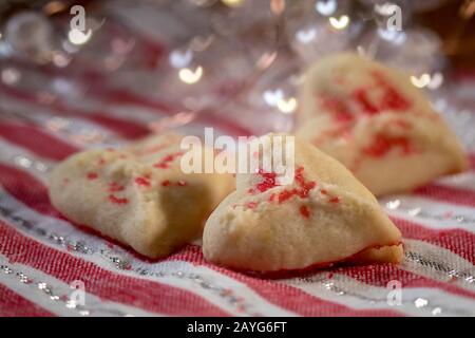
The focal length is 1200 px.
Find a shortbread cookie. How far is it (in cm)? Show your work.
Position in the image: (300, 220)
Edges: (205, 226), (386, 216)
Size in the image = sqrt((386 - 205)^2 + (226 - 216)^2) = 181 px
Actual size ≈ 4.3 cm
Depth = focal length * actual size / size in the image = 1200 * 4.3 / 181 = 28.5 cm
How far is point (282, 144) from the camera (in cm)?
29.9
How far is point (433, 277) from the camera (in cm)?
29.0
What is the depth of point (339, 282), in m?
0.28
